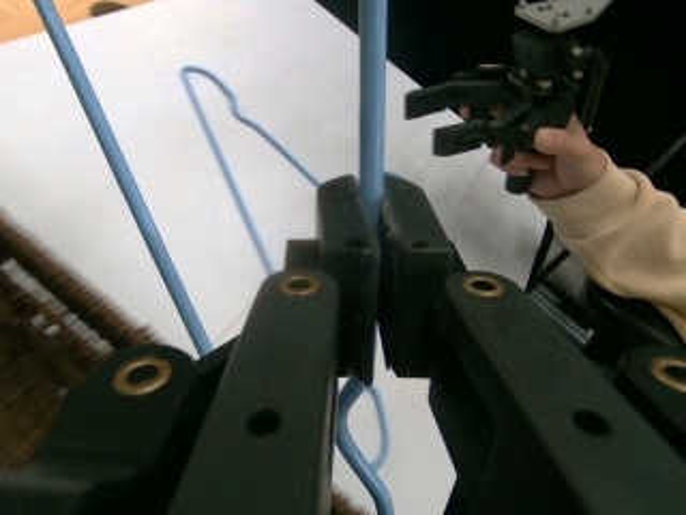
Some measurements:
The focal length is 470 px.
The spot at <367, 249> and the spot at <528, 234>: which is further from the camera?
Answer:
The spot at <528, 234>.
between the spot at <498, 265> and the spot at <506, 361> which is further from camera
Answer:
The spot at <498, 265>.
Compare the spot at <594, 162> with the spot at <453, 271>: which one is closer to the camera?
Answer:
The spot at <453, 271>.
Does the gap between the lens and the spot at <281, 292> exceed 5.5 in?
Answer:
No.
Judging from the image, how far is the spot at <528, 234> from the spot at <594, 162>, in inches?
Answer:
6.3 in.
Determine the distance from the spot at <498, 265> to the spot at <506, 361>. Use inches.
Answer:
18.1 in.
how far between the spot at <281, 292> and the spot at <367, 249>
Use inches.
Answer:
0.8 in.
